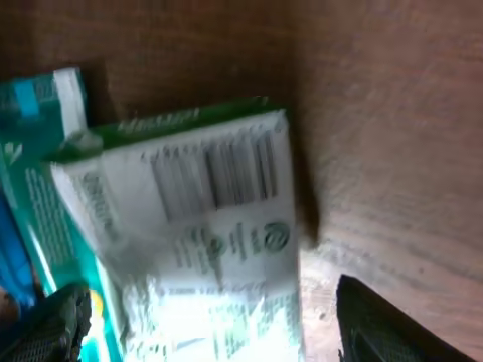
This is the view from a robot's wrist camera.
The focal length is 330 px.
Depth to the packet at <173, 180>, please. [cm] 7.0 centimeters
left/right distance from the fingertips to the packet at <173, 180>
[cm] Left 0.5 centimeters
